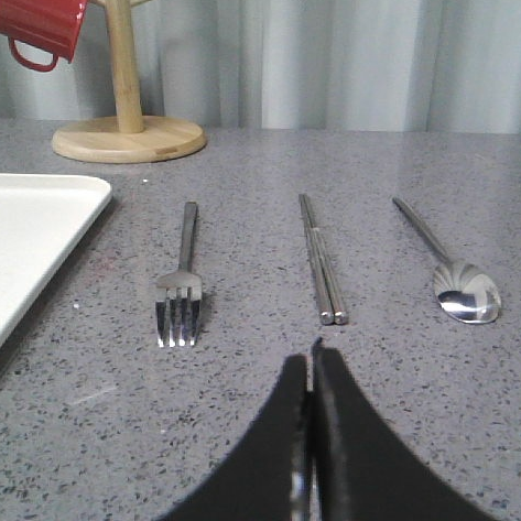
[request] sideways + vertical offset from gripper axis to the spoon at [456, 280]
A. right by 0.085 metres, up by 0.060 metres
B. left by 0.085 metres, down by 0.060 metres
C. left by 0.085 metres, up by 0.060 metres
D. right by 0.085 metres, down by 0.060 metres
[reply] D.
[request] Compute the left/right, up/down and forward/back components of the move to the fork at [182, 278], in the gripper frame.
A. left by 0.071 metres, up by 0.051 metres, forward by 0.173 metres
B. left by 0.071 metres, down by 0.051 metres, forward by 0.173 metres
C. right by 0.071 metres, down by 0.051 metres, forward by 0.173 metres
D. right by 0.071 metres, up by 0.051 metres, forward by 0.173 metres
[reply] B.
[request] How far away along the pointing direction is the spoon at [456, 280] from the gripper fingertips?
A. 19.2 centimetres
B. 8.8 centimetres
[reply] A.
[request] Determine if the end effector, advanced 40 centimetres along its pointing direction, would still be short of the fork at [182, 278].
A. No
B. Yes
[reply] A.
